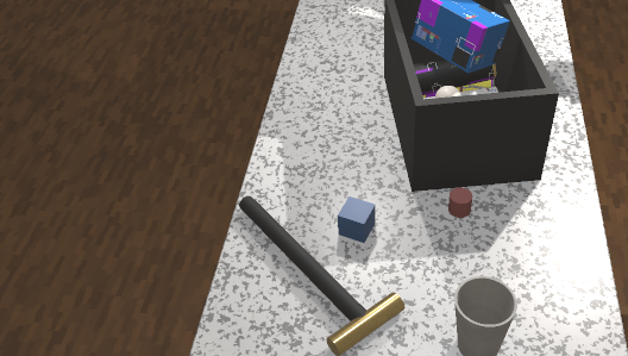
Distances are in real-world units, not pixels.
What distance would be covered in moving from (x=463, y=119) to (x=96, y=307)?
1.120m

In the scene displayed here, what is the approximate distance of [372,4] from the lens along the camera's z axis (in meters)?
1.529

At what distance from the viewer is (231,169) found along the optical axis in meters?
2.100

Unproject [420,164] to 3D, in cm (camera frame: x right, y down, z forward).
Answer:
(15.9, -2.0, 109.5)

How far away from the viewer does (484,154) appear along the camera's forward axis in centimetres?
108.9

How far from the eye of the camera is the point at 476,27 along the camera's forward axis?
3.546ft

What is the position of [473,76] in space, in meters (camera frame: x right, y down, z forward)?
(0.257, -0.163, 1.172)

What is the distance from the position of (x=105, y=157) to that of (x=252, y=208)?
1204 millimetres

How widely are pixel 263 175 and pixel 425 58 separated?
37.6cm

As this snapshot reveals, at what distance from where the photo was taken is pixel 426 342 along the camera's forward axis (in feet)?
3.098

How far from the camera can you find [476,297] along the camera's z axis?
2.999 feet

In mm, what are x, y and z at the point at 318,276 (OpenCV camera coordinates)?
(5, 133, 997)

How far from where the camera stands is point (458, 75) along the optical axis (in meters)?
1.171

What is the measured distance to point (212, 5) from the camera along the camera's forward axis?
2756 mm

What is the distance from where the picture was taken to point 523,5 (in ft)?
4.893
